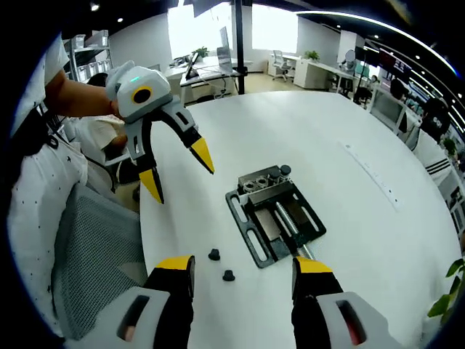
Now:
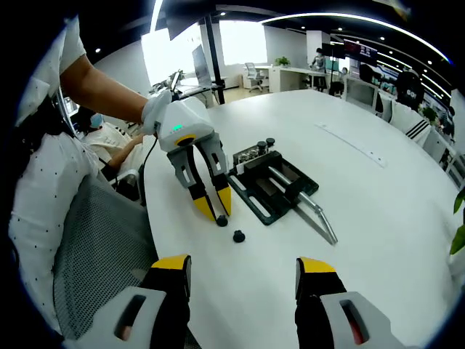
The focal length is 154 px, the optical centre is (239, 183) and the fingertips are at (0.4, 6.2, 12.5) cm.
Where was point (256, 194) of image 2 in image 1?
[257, 230]
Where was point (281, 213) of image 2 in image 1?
[278, 258]
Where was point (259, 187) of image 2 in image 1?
[260, 226]
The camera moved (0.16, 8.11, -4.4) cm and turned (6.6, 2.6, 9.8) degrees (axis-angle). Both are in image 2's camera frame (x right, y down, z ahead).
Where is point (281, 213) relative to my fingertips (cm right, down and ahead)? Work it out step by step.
Match in image 1: (278, 258)
Lens distortion: too large to triangulate
Estimated depth ≈ 24.0 cm
Right of the camera ≈ 6.9 cm
Down from the camera ≈ 4.8 cm
Offset = (right, down, depth) − fingertips = (6.9, 4.8, 24.0) − (0.4, 6.2, 12.5) = (6.5, -1.4, 11.5) cm
If I closed now, would that point be between the fingertips? no
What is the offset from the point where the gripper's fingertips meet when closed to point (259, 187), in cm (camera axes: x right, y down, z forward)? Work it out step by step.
Match in image 1: (260, 226)
Lens distortion: small
With the camera's turn undone = (260, 226) rotated by (-6.6, -2.6, -9.8) degrees = (262, 242)
Disparity in y = 242 − 187 = 55 px
Pixels from centre = 242 − 183 = 59 px
Depth = (focal length × move down − pixels from centre × move ahead) / disparity = (154 × 8.11 − 59 × (-4.4)) / 55 = (1248.94 − (-259.6)) / 55 = 1508.54 / 55 = 27.4 cm
Right of the camera = (x − centre x) × depth / focal length = (259 − 239) × 27.4 / 154 = 3.6 cm
Down from the camera = (y − centre y) × depth / focal length = (187 − 183) × 27.4 / 154 = 0.7 cm
Offset = (right, down, depth) − fingertips = (3.6, 0.7, 27.4) − (0.4, 6.2, 12.5) = (3.2, -5.5, 14.9) cm
If I closed now, would that point be between the fingertips? no
